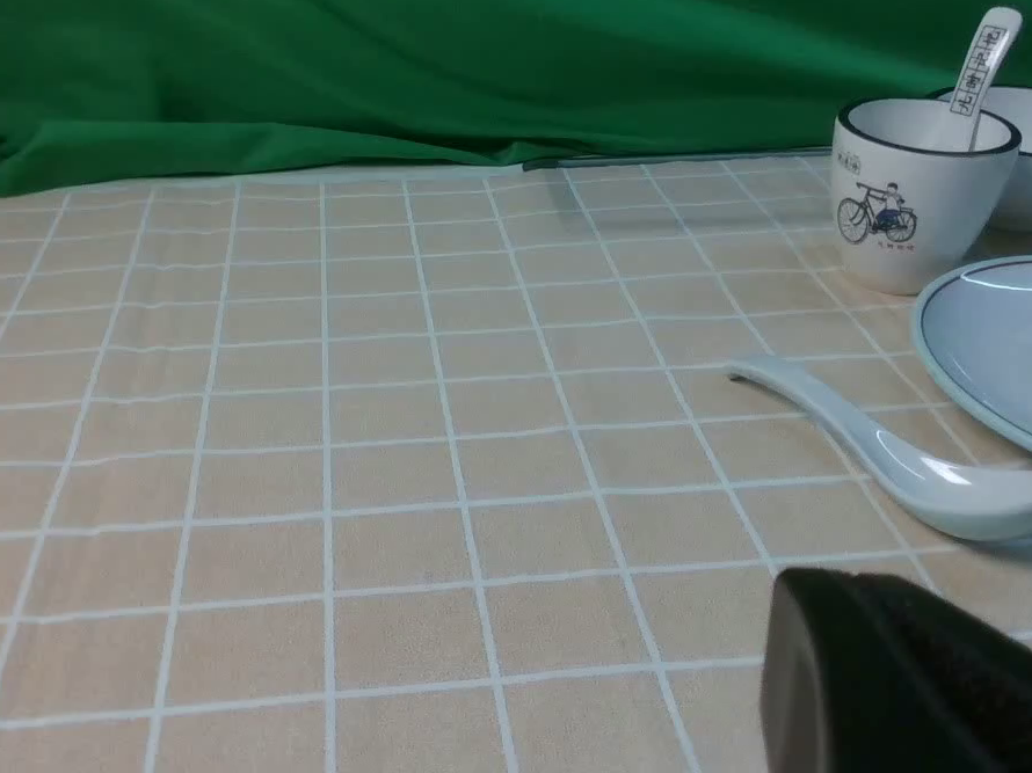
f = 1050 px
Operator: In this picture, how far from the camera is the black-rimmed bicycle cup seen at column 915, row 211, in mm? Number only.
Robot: 454
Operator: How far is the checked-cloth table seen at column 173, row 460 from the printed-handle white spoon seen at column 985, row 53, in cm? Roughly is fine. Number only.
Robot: 40
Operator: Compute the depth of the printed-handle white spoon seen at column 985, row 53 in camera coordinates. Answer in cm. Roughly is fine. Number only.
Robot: 48
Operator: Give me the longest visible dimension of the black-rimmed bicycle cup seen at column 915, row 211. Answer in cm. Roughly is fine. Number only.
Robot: 9
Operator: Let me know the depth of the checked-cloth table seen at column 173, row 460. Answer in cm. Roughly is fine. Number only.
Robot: 38
